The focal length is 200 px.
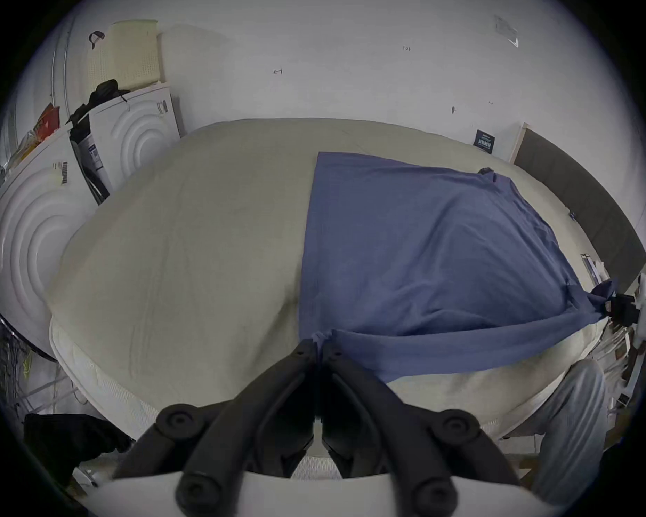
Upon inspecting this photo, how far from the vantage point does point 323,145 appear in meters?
0.472

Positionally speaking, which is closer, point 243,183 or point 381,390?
point 381,390

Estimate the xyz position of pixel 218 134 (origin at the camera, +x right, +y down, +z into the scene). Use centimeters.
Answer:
(-42.2, -50.4, 62.5)

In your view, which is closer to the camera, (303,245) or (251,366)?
(251,366)

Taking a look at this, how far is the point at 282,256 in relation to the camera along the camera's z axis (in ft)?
0.730

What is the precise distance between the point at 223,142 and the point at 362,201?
1.796ft

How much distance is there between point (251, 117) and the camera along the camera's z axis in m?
0.863

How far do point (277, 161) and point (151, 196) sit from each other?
0.304m

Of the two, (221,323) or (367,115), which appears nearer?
(221,323)

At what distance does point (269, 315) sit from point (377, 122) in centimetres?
103.8

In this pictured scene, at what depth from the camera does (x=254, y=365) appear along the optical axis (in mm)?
147

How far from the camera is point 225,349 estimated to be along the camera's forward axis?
0.154 m

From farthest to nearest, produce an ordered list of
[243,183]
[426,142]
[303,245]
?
[426,142], [243,183], [303,245]

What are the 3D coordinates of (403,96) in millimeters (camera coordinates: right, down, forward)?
(424, -853, 752)

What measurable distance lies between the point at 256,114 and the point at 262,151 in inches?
27.20

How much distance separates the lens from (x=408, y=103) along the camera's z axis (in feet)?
2.543

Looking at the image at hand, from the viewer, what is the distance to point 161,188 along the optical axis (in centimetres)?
33.6

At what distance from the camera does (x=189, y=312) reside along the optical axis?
172mm

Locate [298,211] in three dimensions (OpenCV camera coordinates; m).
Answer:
(-0.034, -0.067, 0.275)

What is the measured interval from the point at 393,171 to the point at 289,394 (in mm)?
386

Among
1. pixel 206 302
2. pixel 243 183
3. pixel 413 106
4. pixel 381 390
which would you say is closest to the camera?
pixel 381 390

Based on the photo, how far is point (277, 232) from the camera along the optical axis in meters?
0.247

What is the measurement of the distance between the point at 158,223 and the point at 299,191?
25.3 centimetres
